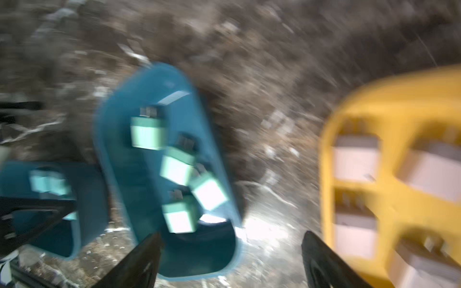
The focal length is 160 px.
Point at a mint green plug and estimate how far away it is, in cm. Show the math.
Position in the image: (181, 215)
Endpoints: (165, 220), (198, 211)
Apparent size = √((198 - 165)² + (220 - 211)²) = 34 px
Real size ≈ 5.1 cm
Distance = focal length · real size / apparent size = 160 · 5.1 / 34 = 24.0 cm
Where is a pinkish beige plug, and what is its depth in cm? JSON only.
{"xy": [356, 155], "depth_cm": 16.1}
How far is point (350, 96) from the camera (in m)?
0.185
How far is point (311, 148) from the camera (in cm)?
20.3
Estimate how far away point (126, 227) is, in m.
0.320
